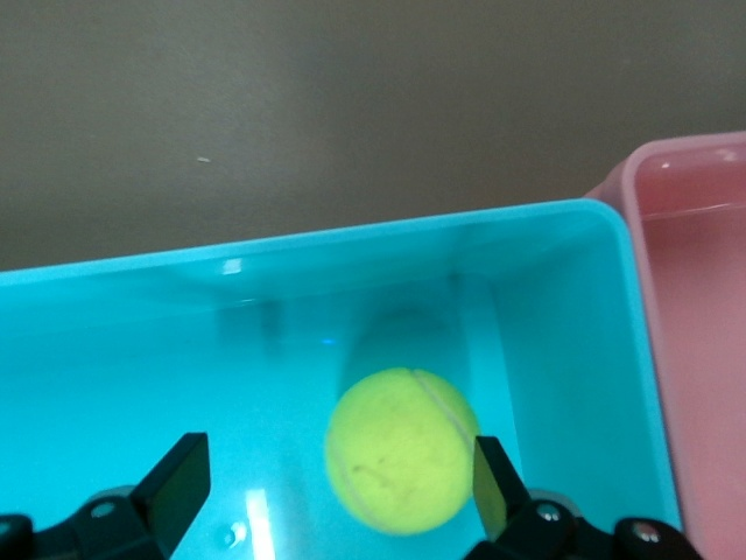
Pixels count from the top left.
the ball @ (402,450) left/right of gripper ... right
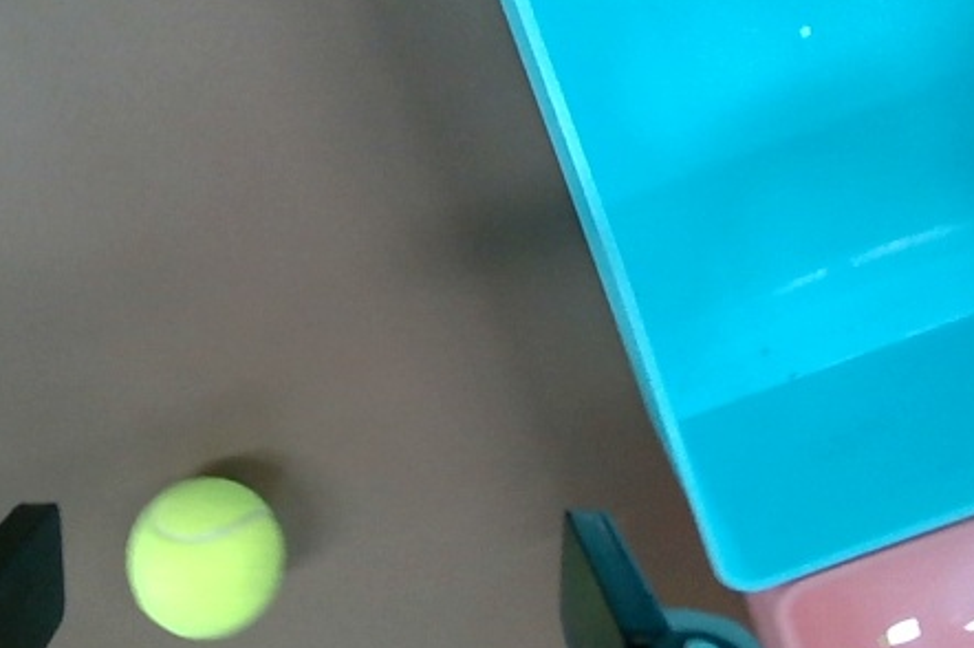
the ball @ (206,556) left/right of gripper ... left
